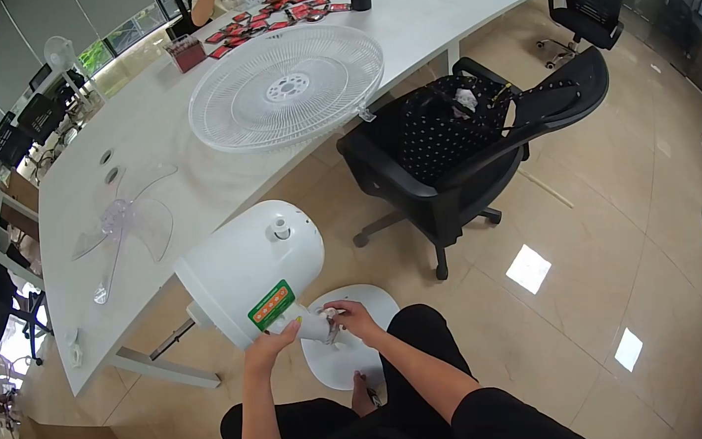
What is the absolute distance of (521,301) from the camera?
3.617ft

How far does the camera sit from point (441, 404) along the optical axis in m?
0.396

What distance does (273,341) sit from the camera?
1.262 ft

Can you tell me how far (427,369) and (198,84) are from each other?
0.793 meters

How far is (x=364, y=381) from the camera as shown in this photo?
3.197 ft

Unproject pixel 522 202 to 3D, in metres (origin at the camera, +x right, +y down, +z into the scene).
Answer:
(0.813, -0.087, 1.276)

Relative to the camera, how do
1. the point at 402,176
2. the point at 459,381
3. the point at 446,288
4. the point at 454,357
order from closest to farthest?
the point at 459,381 < the point at 454,357 < the point at 402,176 < the point at 446,288

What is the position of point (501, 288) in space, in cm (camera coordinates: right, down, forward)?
(63.3, 28.3, 114.1)

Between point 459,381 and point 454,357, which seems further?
point 454,357

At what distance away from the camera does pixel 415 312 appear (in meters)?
0.721

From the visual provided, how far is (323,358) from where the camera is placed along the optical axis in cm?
104.5

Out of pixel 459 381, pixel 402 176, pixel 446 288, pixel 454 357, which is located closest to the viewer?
pixel 459 381

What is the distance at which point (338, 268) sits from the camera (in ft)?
4.062

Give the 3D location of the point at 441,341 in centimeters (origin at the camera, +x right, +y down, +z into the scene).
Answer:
(21.3, 28.4, 64.9)

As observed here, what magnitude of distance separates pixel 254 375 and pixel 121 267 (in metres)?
0.408

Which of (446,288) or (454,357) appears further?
(446,288)

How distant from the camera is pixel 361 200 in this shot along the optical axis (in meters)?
1.452

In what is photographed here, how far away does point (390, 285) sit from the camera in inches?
46.94

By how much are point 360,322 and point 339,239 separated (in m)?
0.726

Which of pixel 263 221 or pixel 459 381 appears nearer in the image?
pixel 263 221

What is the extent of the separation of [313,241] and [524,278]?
3.847 ft

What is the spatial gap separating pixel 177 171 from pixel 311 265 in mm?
480

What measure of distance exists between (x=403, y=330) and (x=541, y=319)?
786 mm
